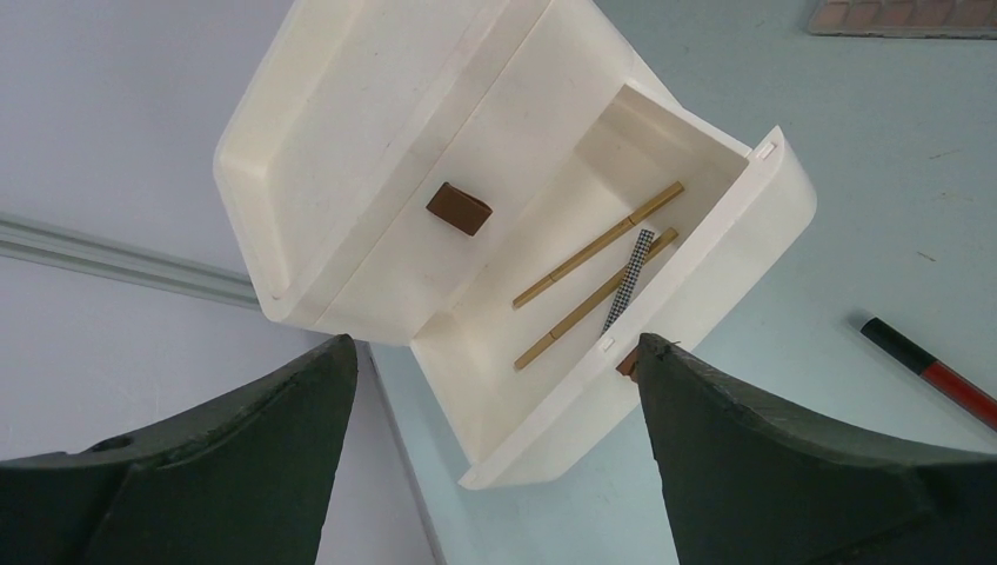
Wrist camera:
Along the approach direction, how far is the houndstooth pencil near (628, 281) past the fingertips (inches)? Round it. Approx. 5 in.
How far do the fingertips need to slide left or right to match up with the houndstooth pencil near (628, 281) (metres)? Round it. 0.09 m right.
